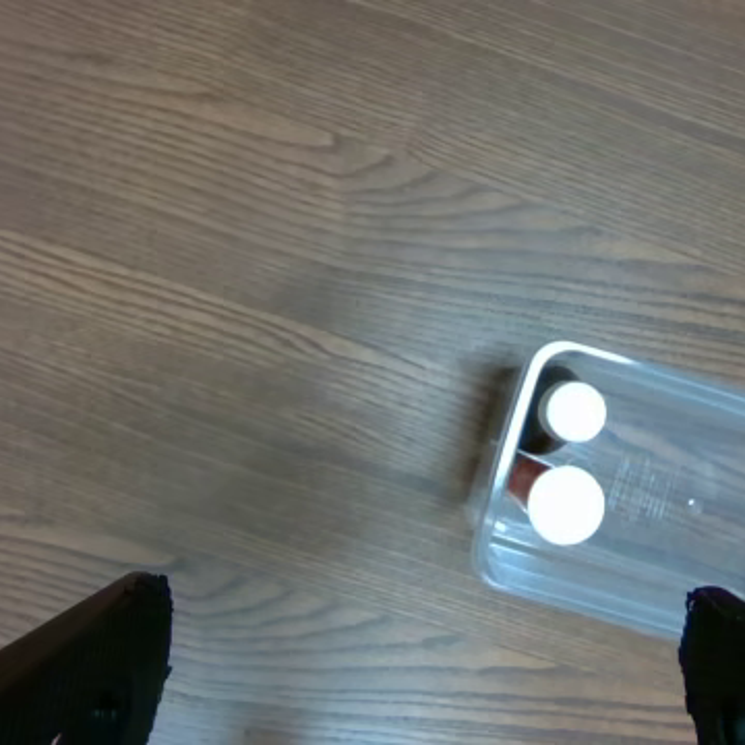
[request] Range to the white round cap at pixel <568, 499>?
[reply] 29.6 cm
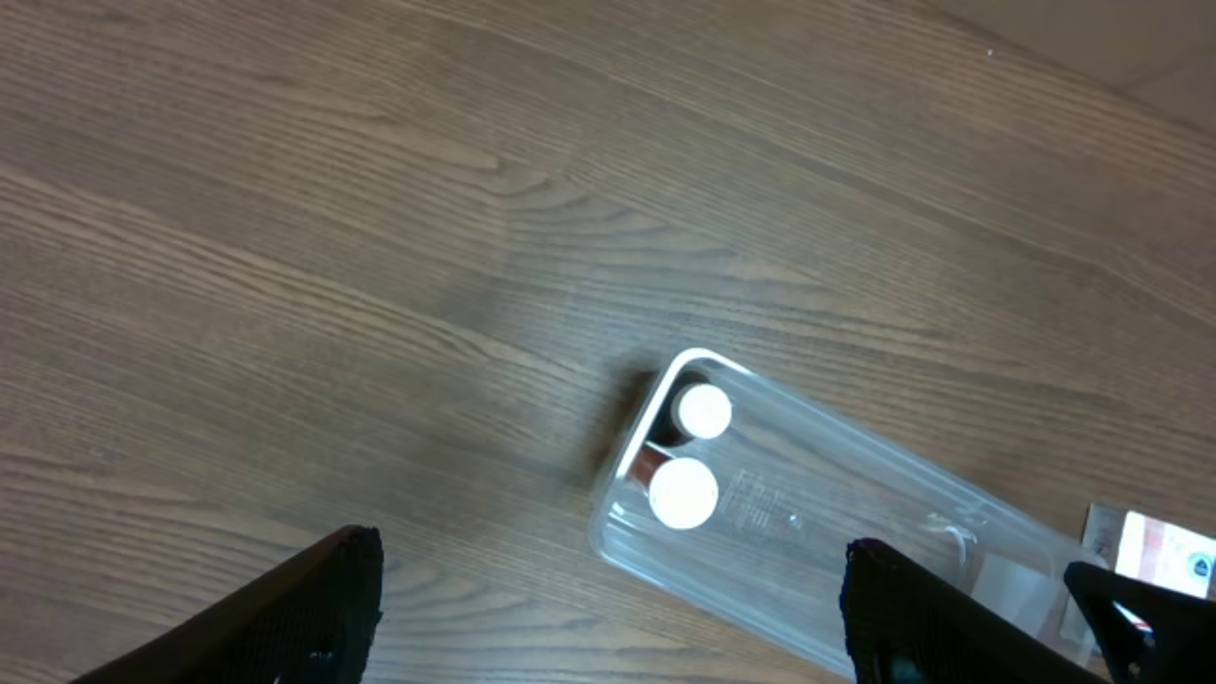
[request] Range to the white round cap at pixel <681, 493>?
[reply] 30.1 cm
